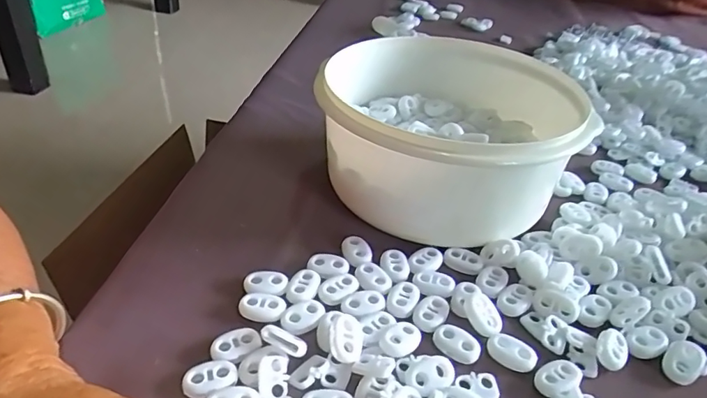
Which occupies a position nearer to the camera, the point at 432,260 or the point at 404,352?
the point at 404,352

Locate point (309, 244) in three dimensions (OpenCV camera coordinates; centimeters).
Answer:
(-2.6, 2.6, 29.6)

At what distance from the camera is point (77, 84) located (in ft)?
6.550

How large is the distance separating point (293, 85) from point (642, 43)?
1.463 feet

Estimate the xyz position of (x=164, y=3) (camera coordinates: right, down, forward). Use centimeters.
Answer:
(-78.0, -80.8, 210.4)

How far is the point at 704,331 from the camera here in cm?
25.1

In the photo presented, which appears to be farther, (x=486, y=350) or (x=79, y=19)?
(x=79, y=19)

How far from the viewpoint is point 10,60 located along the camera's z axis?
1.406m

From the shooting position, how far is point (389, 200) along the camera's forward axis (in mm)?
284

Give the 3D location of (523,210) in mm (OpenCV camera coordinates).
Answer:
(94, 6, 282)

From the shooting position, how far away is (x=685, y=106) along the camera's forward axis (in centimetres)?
41.8

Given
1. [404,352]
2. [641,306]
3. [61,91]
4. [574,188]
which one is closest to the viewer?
[404,352]

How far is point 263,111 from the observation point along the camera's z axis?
0.433 metres

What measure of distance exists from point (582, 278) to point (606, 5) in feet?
1.916

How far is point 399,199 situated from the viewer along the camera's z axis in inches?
11.05

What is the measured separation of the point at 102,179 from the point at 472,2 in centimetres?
180.1

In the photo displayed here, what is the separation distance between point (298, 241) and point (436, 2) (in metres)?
0.533

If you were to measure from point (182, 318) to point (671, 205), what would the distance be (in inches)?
11.27

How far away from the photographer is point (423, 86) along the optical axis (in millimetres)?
364

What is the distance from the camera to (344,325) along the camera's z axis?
0.762 feet

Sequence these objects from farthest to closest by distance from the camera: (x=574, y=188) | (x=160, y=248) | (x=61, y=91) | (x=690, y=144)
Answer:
(x=61, y=91) > (x=690, y=144) > (x=574, y=188) > (x=160, y=248)

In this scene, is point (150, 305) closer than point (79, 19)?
Yes

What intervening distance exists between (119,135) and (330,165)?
2.033m
